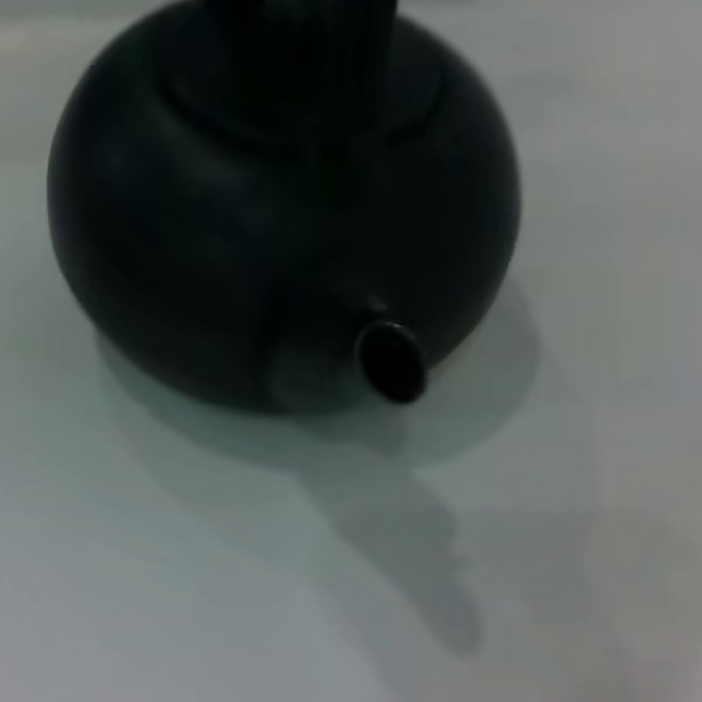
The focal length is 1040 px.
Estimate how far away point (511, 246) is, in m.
0.291
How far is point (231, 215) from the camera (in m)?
0.254
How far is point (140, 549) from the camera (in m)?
0.282
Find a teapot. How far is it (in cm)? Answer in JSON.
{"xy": [281, 212], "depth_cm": 25.1}
